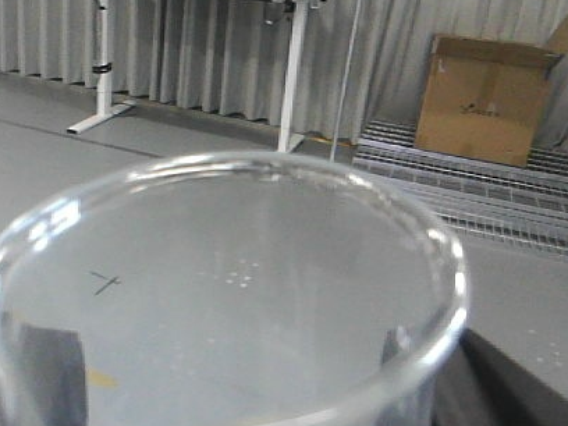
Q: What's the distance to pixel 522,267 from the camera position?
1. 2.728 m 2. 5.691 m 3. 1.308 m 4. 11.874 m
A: 1. 2.728 m
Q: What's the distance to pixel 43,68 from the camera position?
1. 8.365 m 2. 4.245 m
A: 2. 4.245 m
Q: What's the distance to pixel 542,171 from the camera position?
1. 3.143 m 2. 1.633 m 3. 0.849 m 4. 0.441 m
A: 1. 3.143 m
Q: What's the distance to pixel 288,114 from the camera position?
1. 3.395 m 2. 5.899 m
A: 1. 3.395 m
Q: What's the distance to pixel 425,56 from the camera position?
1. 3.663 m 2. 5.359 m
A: 1. 3.663 m
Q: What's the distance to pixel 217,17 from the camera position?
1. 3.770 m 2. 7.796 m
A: 1. 3.770 m
